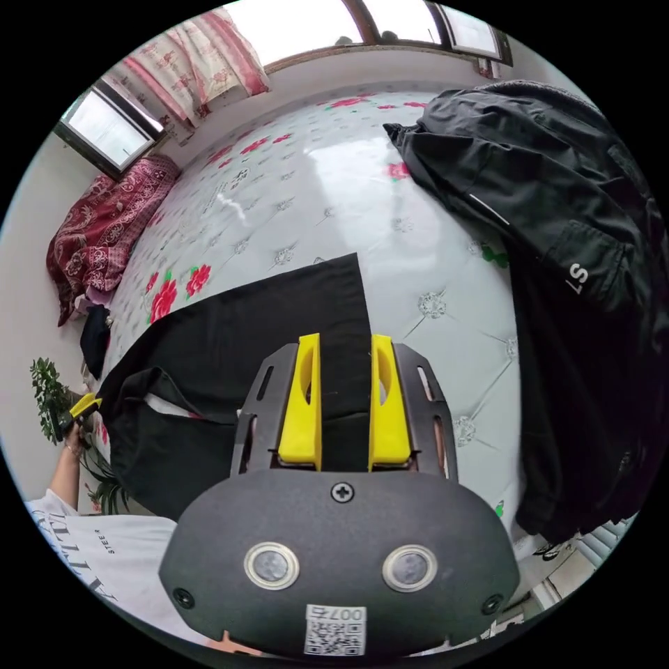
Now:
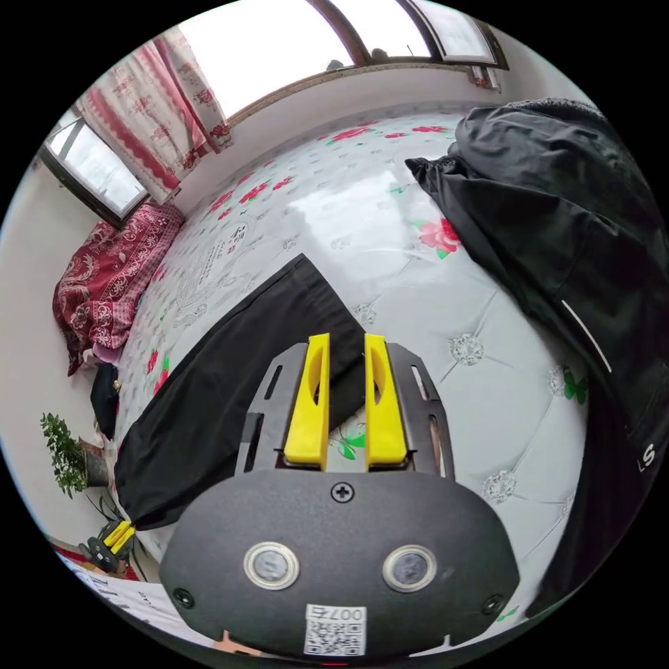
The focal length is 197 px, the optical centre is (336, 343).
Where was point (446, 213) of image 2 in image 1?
[404, 159]
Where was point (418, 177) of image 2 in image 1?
[391, 137]
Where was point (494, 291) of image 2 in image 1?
[428, 199]
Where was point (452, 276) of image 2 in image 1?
[399, 191]
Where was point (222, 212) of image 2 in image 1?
[223, 162]
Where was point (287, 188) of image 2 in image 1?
[286, 142]
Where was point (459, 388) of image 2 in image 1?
[396, 244]
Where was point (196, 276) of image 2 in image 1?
[199, 209]
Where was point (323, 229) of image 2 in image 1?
[313, 168]
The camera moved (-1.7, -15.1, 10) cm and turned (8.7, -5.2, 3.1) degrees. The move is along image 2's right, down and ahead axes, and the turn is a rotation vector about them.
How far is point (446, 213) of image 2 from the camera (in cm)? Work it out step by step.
Match in image 1: (404, 159)
Lens distortion: too large to triangulate
Depth ≈ 23.6 cm
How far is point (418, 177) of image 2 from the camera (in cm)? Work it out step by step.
Match in image 1: (391, 137)
Lens distortion: too large to triangulate
Depth ≈ 28.9 cm
